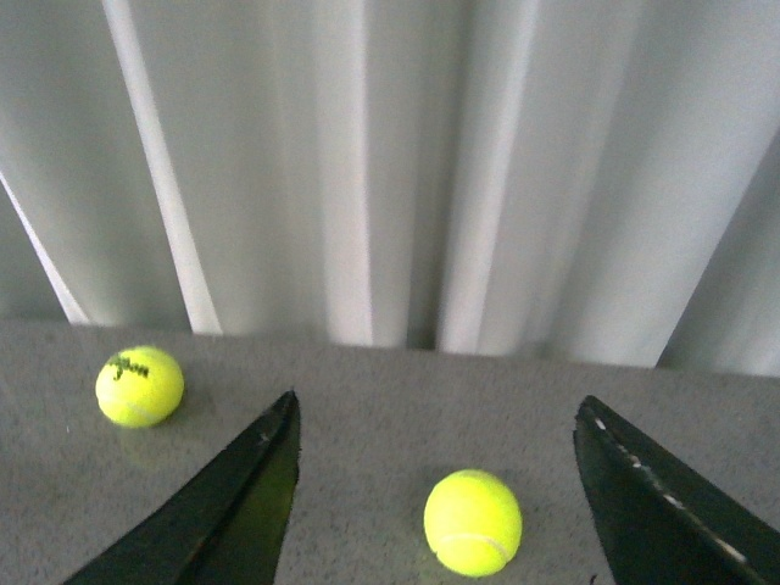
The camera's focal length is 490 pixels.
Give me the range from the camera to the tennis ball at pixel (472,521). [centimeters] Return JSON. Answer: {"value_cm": 31.3}
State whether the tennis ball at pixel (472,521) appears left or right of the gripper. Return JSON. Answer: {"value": "right"}
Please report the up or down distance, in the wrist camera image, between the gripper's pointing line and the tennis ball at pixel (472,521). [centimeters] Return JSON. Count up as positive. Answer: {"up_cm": -21.2}
